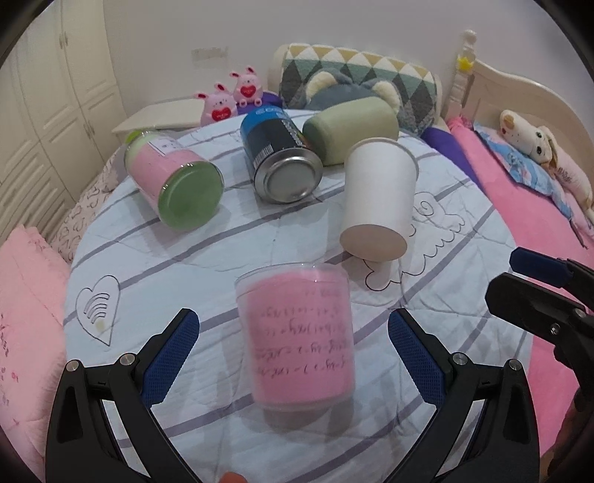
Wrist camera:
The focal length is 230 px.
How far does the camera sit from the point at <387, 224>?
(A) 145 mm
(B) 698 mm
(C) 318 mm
(A) 145 mm
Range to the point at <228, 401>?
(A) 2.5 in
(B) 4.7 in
(B) 4.7 in
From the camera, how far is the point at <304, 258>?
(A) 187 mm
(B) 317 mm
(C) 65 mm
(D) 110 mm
(A) 187 mm
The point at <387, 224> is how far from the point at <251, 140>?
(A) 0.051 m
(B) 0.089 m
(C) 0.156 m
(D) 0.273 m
(C) 0.156 m
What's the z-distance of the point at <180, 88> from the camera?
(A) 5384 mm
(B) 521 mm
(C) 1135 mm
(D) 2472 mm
(C) 1135 mm
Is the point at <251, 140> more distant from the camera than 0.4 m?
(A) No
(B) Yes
(A) No
